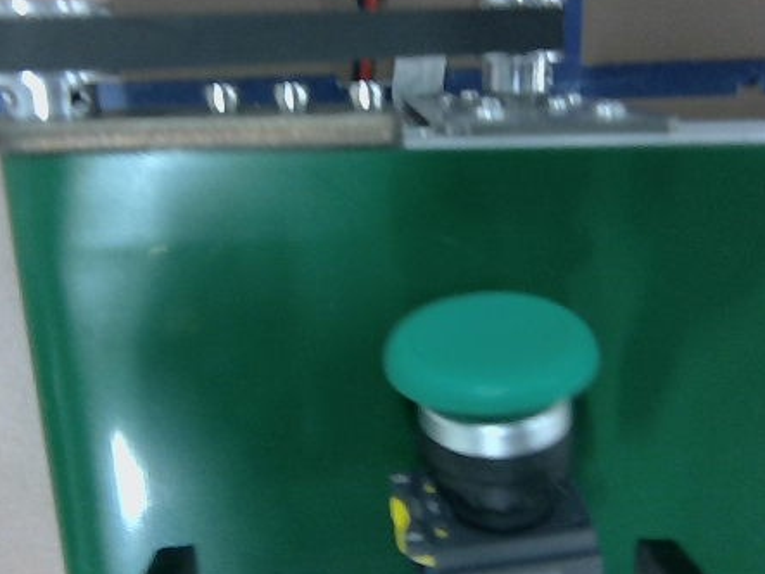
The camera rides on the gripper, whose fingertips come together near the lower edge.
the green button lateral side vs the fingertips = right
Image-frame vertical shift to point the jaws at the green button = up
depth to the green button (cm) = 15.5
